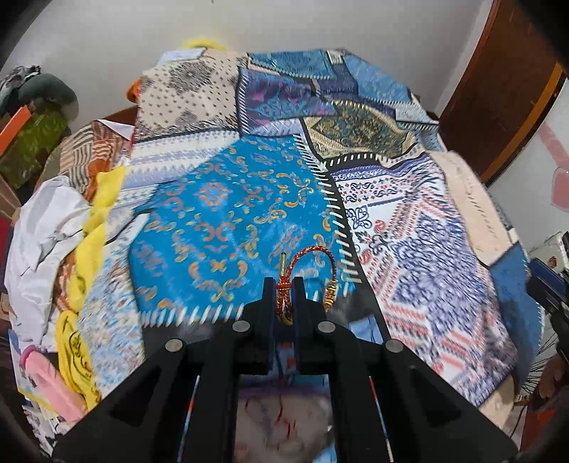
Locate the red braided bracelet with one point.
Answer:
(307,265)

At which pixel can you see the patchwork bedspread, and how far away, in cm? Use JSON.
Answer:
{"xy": [220, 199], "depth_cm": 21.9}

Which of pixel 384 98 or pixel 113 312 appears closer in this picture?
pixel 113 312

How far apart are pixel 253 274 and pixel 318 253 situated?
0.065 m

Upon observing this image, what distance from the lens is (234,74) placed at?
0.390 m

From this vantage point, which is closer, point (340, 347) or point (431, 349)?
point (340, 347)

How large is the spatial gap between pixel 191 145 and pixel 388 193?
0.342 meters

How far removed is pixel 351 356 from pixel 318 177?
21.6cm

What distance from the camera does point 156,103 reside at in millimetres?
339

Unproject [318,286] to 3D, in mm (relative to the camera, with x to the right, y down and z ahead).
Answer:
(32, 53, 200)

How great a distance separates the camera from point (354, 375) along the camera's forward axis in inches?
2.12

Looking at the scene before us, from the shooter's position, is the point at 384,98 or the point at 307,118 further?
the point at 384,98

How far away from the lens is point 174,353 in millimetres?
60

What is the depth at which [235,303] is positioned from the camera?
0.180 meters

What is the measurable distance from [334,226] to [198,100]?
0.363 metres

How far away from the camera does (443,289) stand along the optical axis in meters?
0.157

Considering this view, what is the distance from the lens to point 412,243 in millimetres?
199

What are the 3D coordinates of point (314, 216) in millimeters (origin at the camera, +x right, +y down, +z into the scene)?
(30, -14, 223)

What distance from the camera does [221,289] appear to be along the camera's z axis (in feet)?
0.597
